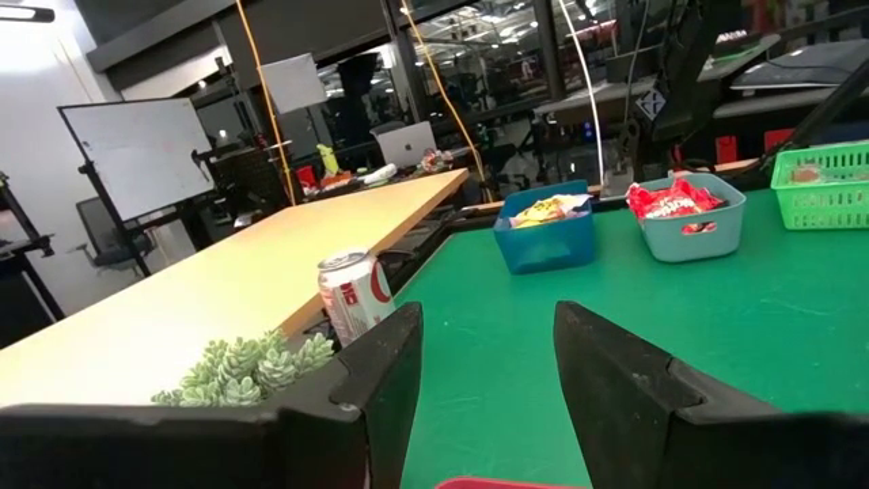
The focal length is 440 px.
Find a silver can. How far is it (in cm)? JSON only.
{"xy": [355, 287], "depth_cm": 42.0}
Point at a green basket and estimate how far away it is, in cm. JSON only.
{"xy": [828, 204], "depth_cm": 45.7}
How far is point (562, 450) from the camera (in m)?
0.301
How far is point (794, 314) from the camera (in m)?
0.361
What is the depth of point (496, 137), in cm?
315.6
